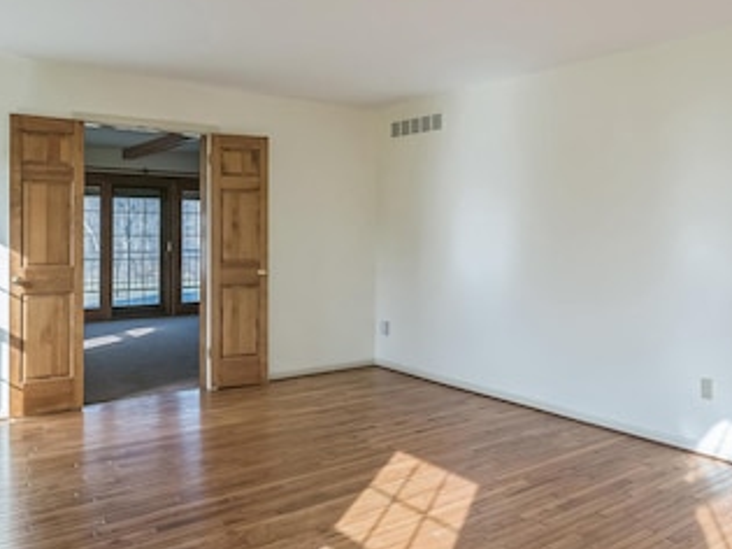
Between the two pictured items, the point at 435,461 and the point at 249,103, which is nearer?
the point at 435,461

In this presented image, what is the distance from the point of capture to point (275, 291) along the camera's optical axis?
646 cm

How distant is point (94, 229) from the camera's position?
11.1m

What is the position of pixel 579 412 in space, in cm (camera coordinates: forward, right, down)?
(480, 157, 100)

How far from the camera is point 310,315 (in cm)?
666

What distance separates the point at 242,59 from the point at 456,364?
3.06 meters

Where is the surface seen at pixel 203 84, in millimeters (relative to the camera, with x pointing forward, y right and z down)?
(5964, -1343, -1627)

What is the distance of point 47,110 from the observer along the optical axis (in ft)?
17.8

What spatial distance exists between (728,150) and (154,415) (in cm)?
443

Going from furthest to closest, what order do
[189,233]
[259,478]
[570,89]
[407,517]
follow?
[189,233] → [570,89] → [259,478] → [407,517]

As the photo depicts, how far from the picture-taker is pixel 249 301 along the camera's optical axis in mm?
6280

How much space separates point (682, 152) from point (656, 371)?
1.42 m

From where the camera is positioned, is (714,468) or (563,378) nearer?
(714,468)

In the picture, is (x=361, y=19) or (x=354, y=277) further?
(x=354, y=277)

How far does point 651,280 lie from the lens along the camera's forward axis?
4230mm

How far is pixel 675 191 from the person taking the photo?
4.06 metres

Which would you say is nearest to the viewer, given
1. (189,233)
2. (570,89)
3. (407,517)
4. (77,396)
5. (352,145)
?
(407,517)

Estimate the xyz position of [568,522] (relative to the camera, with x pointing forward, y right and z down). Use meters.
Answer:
(3.13, 0.96, 1.16)

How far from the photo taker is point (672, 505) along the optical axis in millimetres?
3244

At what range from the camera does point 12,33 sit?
458cm

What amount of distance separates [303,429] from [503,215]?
2.25 meters

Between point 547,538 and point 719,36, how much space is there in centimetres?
302

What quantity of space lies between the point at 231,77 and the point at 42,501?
3.37 metres
